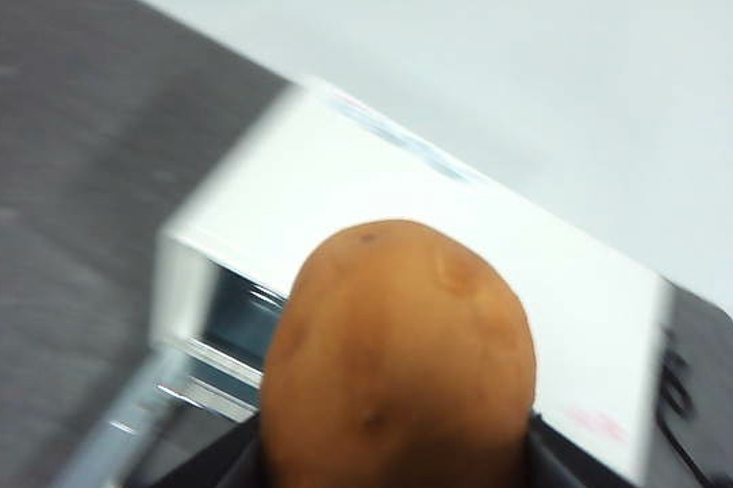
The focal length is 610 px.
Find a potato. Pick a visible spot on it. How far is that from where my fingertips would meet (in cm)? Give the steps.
Where the fingertips would meet: at (401, 427), depth ≈ 13.4 cm
Potato: at (398, 387), depth ≈ 9.9 cm
Forward = object depth - fingertip depth = 9.9 - 13.4 = -3.5 cm
Right of the fingertips ≈ 0.0 cm
Down from the fingertips ≈ -1.3 cm
Total distance = √(forward² + right² + down²) = √((-3.5)² + 0.0² + (-1.3)²) = 3.7 cm
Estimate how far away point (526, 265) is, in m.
0.490
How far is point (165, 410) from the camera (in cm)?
52.5
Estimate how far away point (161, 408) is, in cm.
52.5
